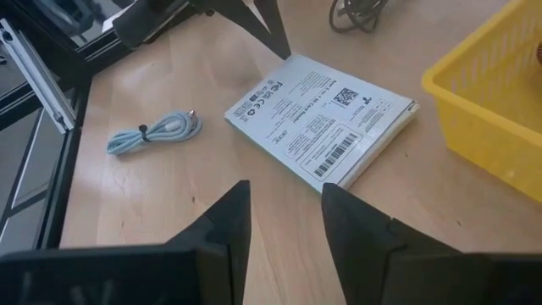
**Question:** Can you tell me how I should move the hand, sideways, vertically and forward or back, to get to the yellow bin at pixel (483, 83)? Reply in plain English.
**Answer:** 10.3 cm to the right, 4.0 cm up and 5.4 cm forward to reach the yellow bin.

